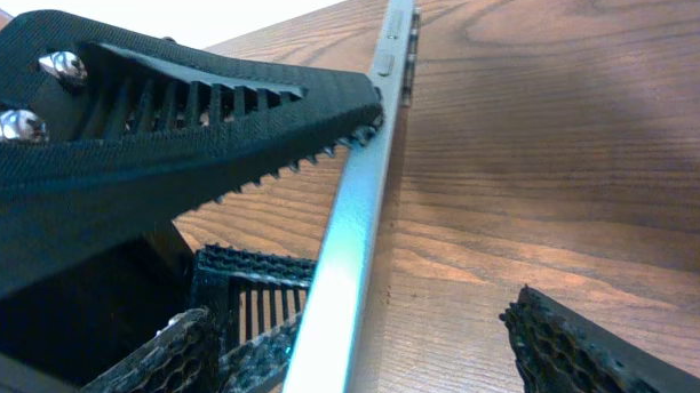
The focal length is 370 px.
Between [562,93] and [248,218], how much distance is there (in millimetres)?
334

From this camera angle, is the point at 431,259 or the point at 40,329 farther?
the point at 431,259

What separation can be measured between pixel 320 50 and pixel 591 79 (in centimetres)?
30.2

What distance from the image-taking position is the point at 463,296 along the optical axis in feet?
0.898

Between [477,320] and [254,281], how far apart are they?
18.3 cm

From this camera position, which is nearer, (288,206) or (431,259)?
(431,259)

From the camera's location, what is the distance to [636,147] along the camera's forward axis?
25.3cm

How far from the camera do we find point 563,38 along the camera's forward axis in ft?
1.023

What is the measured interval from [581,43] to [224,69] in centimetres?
32.8

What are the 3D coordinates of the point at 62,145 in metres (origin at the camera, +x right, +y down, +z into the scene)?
(-0.037, -0.007, 0.047)

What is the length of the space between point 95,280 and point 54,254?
56 millimetres

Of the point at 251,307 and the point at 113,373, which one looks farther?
the point at 251,307

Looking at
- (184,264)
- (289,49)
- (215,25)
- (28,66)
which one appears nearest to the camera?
(28,66)

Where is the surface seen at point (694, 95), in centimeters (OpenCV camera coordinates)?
(23.4, -6.9, 24.7)

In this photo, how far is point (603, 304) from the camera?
0.230 meters

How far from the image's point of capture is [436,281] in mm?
288

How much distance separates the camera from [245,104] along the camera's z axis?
0.078 metres

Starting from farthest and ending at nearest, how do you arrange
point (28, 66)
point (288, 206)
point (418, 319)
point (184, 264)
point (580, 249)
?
point (288, 206) > point (418, 319) > point (580, 249) > point (184, 264) > point (28, 66)

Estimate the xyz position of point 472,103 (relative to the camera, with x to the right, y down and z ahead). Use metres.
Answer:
(0.110, -0.084, 0.331)

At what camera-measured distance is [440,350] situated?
0.879 feet

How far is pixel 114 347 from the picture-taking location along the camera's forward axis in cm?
9.9

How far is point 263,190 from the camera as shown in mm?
432

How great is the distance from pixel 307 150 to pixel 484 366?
0.795ft
